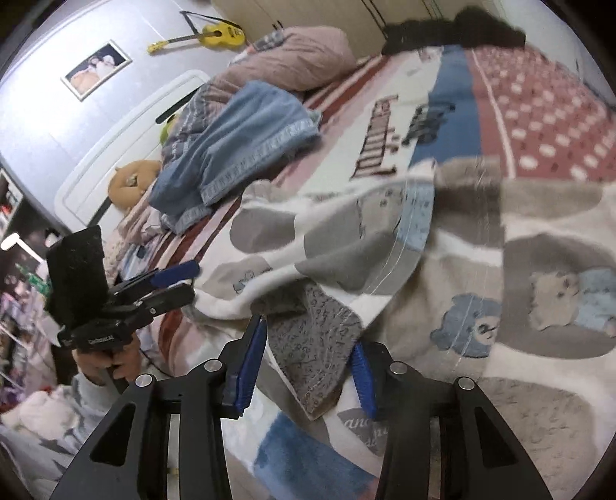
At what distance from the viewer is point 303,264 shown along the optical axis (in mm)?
148

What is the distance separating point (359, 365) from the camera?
0.090 metres

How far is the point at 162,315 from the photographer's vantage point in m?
0.345

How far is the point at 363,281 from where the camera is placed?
128 millimetres

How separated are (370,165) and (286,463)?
299 millimetres

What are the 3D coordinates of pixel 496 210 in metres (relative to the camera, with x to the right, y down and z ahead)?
(0.126, -0.033, 0.113)

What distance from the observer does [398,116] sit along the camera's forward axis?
0.297 m

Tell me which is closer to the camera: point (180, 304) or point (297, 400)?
point (297, 400)

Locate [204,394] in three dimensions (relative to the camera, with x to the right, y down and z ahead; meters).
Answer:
(-0.031, 0.042, 0.062)

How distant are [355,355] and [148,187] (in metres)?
1.485

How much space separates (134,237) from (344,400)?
3.034 ft

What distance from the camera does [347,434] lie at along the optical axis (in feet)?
0.321

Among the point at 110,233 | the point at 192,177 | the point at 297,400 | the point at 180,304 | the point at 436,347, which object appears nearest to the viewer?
the point at 436,347

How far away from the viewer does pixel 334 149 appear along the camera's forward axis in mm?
330

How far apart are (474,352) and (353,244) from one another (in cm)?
9.0

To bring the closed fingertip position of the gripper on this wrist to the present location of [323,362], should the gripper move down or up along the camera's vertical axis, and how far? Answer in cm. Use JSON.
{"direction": "down", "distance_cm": 1.9}

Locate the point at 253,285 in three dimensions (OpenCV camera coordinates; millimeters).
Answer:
(-36, 17, 172)

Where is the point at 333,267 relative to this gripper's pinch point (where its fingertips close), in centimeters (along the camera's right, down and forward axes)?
(1.6, -3.3, 0.6)

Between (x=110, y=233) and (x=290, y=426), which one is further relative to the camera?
(x=110, y=233)

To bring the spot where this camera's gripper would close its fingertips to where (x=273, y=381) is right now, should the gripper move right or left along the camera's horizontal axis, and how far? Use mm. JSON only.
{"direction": "left", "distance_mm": 21}

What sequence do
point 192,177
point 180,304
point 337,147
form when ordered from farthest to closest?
1. point 192,177
2. point 337,147
3. point 180,304

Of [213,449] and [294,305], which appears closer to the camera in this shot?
[213,449]

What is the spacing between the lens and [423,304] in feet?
0.363

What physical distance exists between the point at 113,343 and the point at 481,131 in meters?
0.426

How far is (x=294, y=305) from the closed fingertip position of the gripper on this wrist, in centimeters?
3.0

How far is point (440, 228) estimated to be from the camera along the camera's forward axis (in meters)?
0.132

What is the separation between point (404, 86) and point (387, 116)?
0.559 feet
